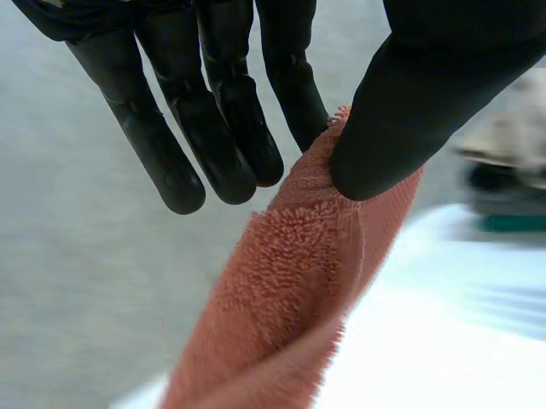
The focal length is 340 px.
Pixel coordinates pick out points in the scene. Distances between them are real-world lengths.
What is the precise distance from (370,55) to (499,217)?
51.3cm

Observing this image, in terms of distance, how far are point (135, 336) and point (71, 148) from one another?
13.23 inches

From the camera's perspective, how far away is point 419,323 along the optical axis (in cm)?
42.5

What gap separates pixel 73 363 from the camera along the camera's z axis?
1.738 feet

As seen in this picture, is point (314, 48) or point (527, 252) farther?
point (314, 48)

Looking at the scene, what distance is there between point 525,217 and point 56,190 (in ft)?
2.488

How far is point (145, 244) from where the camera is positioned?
1.936 feet

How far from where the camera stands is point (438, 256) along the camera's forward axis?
59.5 centimetres

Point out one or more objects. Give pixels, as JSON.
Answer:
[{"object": "orange towel", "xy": [290, 297]}]

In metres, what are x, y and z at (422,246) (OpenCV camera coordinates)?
(0.299, 0.079, 0.671)

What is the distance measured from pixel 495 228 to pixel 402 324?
0.291 metres

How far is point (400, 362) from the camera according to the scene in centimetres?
37.0

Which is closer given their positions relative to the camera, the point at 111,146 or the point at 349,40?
the point at 111,146

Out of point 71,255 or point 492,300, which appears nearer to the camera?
point 492,300

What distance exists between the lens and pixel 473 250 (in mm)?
558

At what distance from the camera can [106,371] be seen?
548 mm

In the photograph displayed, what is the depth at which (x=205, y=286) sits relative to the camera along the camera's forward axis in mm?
628

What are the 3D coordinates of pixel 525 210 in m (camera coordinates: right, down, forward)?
(0.401, 0.006, 0.528)
